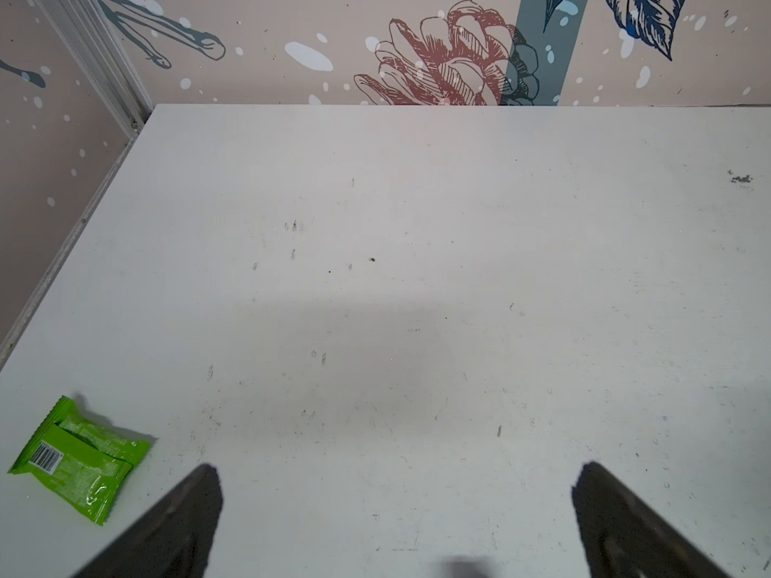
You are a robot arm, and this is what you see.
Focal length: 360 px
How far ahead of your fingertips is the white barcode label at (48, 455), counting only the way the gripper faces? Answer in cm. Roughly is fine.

12 centimeters

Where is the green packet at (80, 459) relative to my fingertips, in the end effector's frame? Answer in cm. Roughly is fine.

23 centimeters left, 15 centimeters down and 12 centimeters forward

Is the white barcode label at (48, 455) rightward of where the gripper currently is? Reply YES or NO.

NO

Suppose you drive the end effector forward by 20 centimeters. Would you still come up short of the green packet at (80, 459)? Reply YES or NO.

NO

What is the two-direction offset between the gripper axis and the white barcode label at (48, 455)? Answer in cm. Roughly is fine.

26 centimeters left and 14 centimeters down

